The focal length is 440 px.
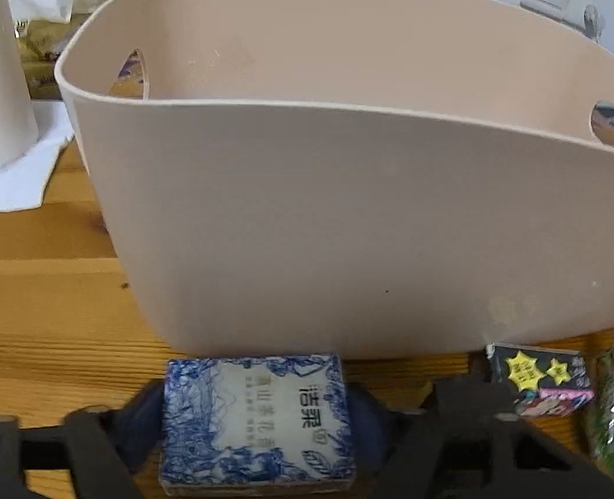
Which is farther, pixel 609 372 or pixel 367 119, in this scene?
pixel 609 372

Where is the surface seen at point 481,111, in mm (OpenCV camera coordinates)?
(133, -105, 302)

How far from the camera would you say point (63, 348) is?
0.165 m

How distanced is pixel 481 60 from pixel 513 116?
5.4 cm

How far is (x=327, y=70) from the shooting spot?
27.2 centimetres

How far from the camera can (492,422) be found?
0.090m

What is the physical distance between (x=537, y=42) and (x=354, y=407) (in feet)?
0.944

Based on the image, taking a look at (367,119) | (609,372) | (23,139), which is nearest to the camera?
(367,119)

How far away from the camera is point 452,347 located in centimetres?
16.8

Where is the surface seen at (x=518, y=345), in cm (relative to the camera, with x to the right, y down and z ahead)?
(9.7, 4.1, 17.8)

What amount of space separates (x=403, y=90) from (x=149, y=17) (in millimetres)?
175

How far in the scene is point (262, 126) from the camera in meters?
0.084

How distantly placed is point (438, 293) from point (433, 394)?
1.29 inches

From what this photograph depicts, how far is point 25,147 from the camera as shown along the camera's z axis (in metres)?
0.261

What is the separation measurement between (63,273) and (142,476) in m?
0.115

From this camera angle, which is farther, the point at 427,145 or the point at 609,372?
the point at 609,372

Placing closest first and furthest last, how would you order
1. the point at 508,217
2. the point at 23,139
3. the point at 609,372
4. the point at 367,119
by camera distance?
the point at 367,119 < the point at 508,217 < the point at 609,372 < the point at 23,139

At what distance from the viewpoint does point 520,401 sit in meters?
0.152

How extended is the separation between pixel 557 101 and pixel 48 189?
36.0 centimetres

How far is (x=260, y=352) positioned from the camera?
157mm

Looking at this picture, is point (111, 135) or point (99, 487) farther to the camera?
point (111, 135)

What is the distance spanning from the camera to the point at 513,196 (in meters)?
0.103

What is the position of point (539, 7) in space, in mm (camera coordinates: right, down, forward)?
(359, -370, 517)
